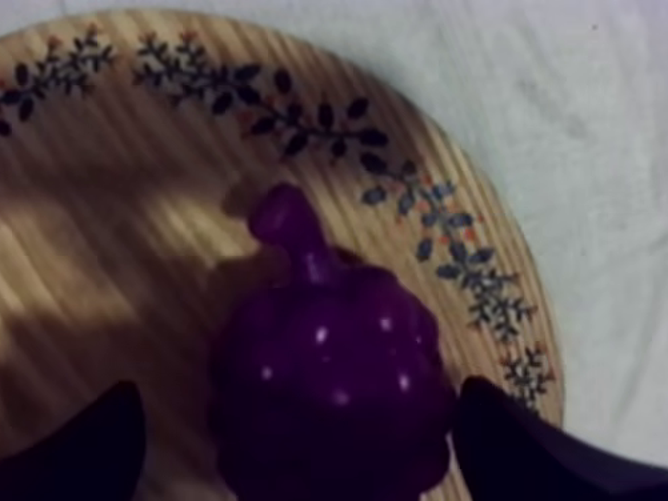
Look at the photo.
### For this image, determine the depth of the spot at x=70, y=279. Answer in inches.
It's about 6.3 inches away.

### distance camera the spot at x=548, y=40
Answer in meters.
0.173 meters, roughly.

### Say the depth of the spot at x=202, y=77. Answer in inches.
6.1 inches, roughly.

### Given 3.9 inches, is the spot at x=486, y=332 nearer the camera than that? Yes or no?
no

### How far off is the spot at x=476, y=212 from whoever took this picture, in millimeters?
171 millimeters or so.

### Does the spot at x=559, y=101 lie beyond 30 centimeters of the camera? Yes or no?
no

